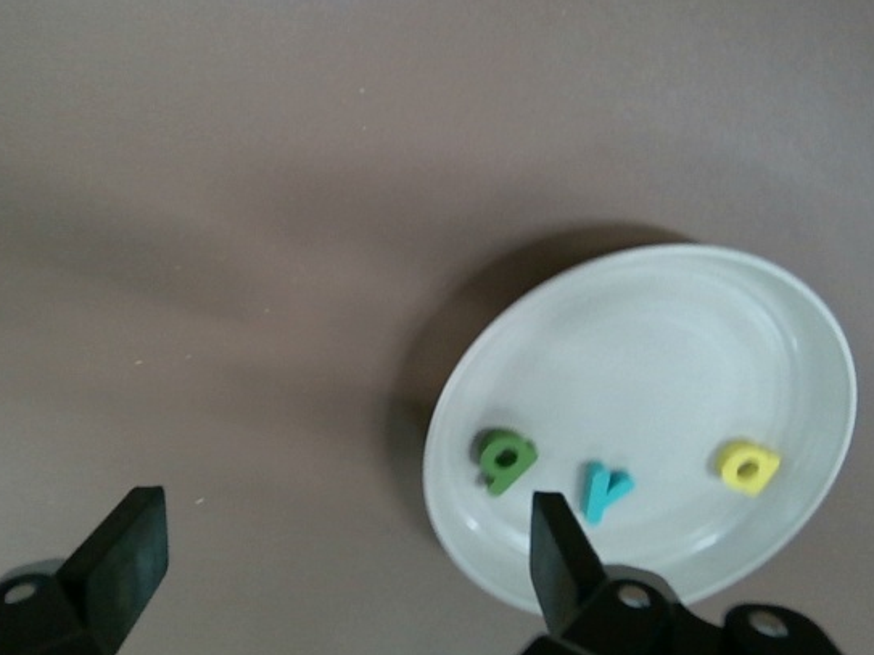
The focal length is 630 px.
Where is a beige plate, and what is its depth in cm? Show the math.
Location: (649, 374)
Edge pixels: (426, 439), (855, 413)
Apparent size = √((855 − 426)² + (439 − 413)²) = 430 px
Real size ≈ 19.5 cm
Distance = focal length × real size / apparent size = 630 × 19.5 / 430 = 28.6 cm
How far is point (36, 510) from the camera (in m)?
0.29
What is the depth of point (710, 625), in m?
0.10
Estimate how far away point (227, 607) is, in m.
0.32
